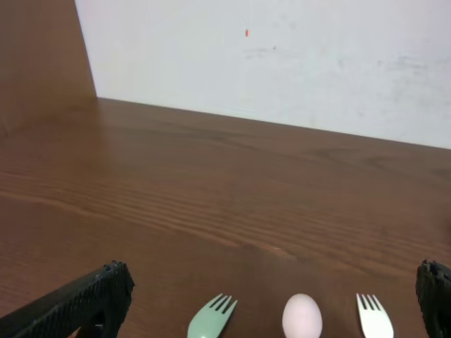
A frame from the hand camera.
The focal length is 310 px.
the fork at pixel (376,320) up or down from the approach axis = down
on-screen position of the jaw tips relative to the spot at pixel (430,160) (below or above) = below
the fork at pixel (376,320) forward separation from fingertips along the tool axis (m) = 0.106
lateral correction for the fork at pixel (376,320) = right
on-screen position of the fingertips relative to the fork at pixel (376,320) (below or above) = above
